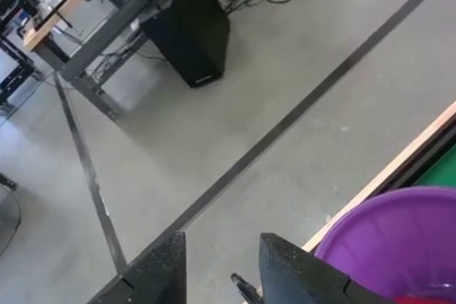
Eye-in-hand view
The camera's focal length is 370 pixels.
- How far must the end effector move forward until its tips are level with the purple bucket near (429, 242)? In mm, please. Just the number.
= 195
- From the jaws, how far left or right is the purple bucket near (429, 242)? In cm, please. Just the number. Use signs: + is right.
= +20.6
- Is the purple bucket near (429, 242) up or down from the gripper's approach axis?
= down
